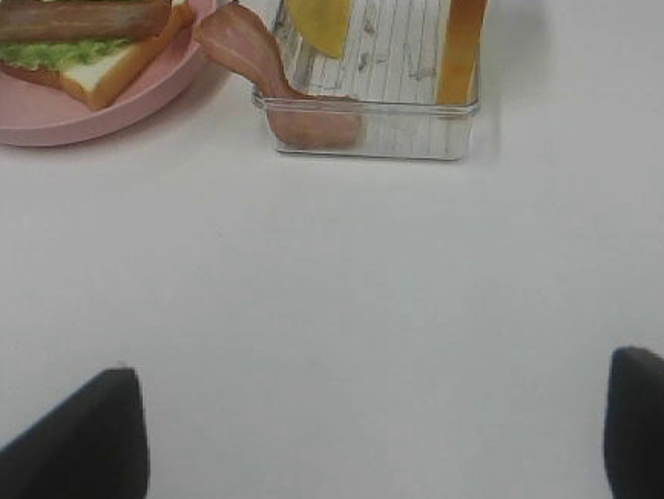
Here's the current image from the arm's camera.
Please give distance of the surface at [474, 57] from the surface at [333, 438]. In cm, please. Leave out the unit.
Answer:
22.9
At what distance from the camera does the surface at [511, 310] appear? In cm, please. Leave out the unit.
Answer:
39.8
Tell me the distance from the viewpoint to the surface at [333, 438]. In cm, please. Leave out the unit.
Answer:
36.5
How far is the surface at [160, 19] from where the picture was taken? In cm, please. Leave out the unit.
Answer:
51.6
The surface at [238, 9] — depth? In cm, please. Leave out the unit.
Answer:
44.6
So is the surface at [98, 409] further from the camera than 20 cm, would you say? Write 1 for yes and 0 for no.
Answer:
0
